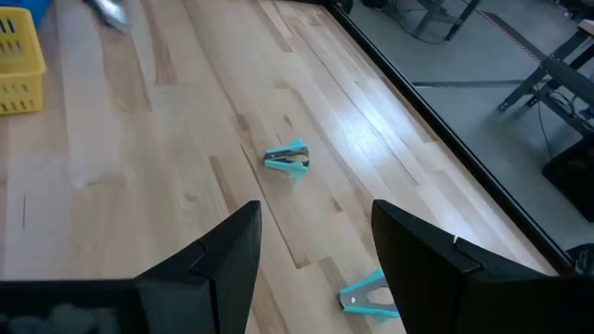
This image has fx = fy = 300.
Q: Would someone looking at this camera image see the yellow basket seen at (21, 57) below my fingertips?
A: no
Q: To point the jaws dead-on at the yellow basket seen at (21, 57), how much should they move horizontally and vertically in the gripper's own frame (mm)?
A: left 325 millimetres, up 52 millimetres
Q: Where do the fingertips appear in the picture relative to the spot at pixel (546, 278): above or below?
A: above
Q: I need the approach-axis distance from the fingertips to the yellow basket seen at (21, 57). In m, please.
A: roughly 0.269 metres
